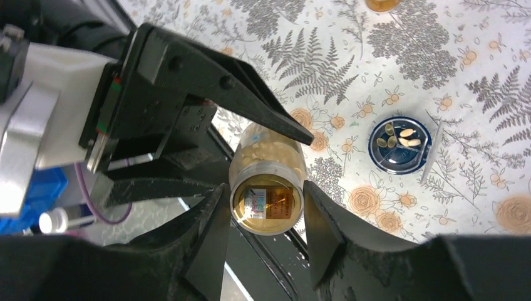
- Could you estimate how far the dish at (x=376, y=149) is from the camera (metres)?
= 0.360
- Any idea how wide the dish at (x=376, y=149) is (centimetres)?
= 7.3
